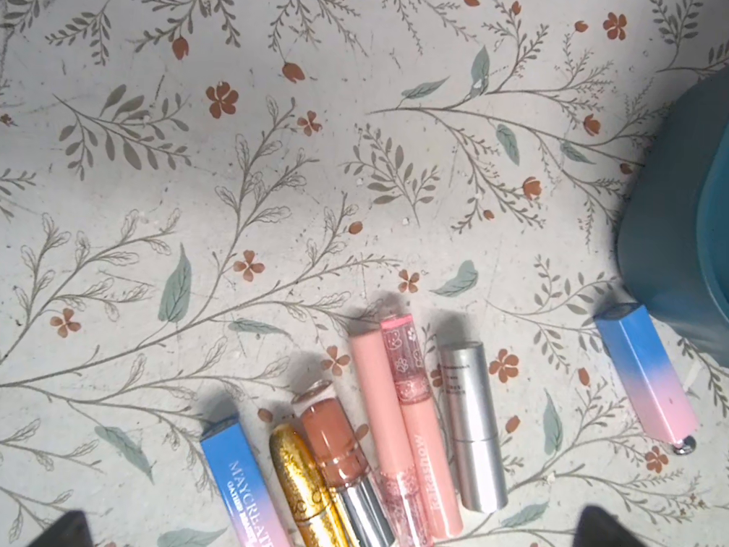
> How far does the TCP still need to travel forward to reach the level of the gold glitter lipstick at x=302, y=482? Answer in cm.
9.3 cm.
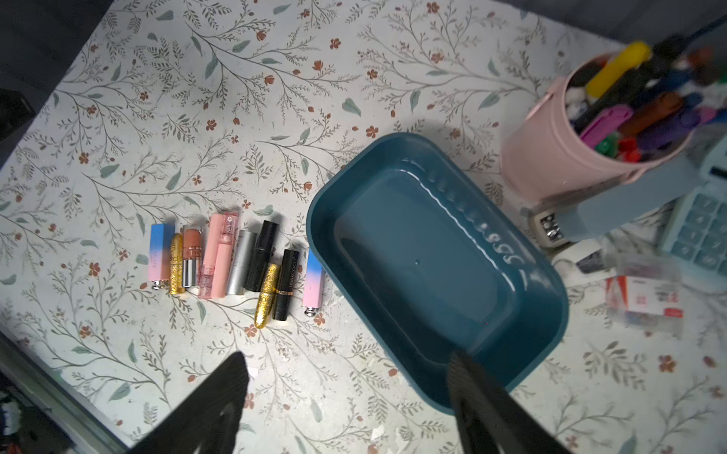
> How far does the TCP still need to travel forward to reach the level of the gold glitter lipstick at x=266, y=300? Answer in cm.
17.2 cm.
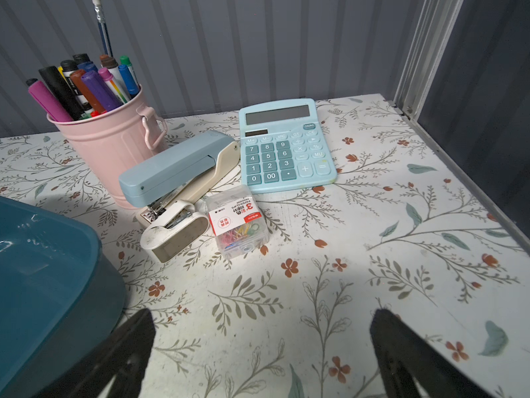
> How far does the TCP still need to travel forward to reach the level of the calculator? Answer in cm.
22.3 cm.
